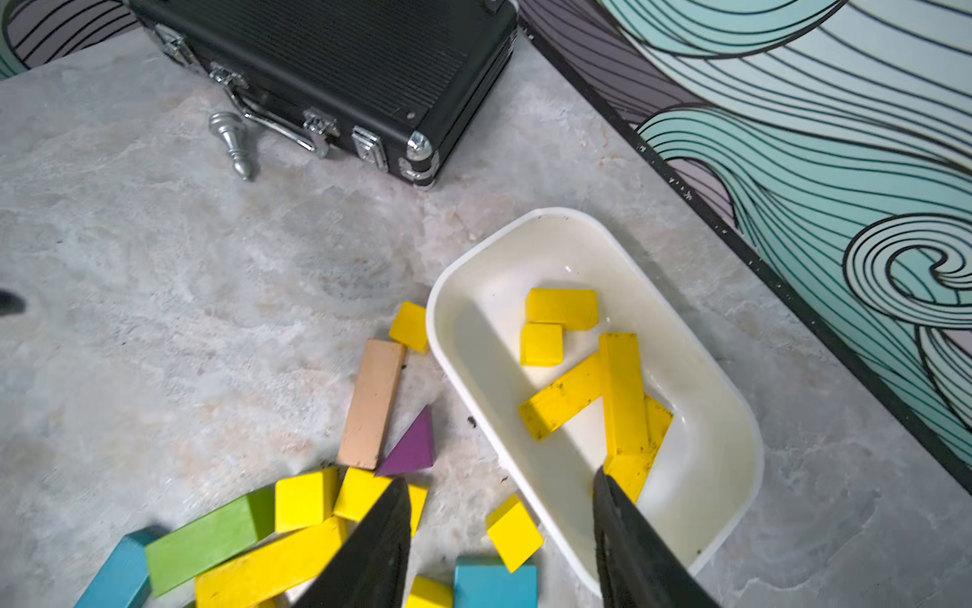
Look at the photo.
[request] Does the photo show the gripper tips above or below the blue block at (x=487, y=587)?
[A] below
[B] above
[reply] [B]
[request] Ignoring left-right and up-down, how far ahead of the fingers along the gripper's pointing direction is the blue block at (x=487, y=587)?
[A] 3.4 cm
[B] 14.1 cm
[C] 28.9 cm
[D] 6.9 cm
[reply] [D]
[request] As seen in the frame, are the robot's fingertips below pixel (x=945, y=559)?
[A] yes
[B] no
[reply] [B]
